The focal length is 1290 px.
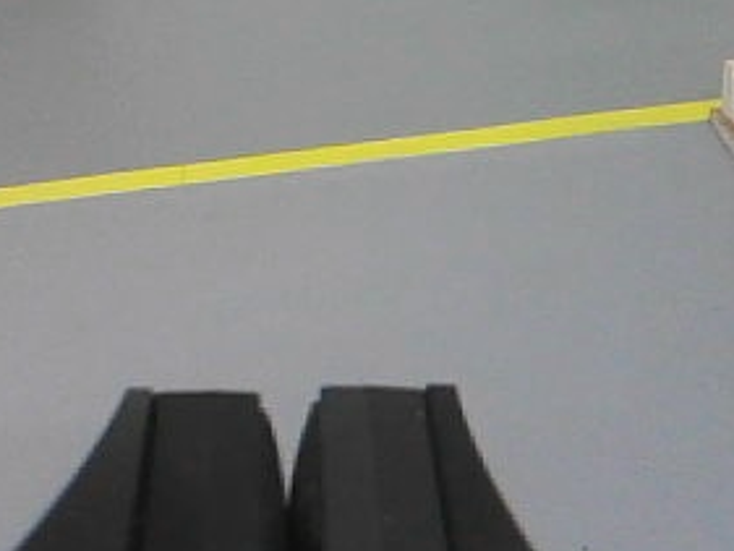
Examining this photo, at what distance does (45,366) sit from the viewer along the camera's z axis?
5.014 ft

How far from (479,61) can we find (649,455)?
88.0cm

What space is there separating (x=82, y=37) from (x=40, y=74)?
5.40 inches

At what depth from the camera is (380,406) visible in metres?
0.165

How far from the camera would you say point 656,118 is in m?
1.848

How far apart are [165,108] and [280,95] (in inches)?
7.20

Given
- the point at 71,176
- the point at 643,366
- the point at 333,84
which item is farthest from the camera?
the point at 333,84

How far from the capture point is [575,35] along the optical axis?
2.072 meters

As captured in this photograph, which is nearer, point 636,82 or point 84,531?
point 84,531

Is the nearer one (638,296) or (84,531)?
(84,531)

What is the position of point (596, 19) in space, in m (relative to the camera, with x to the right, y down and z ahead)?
(0.375, -0.419, 2.109)

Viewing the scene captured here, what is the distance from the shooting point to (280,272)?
1.636 metres

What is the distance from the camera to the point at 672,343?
1.464 m

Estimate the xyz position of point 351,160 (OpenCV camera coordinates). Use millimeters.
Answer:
(-22, -163, 1831)

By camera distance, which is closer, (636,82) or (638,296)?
(638,296)

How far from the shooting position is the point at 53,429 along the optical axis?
4.730 ft

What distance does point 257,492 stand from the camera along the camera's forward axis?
0.398 ft

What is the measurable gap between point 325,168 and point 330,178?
0.033 meters

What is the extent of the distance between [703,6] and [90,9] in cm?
108.7

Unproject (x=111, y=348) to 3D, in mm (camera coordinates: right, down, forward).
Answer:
(-306, 87, 1544)

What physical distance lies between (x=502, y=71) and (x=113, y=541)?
6.344 feet

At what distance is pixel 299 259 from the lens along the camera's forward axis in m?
1.653

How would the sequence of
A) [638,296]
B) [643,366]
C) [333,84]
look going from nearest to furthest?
[643,366], [638,296], [333,84]
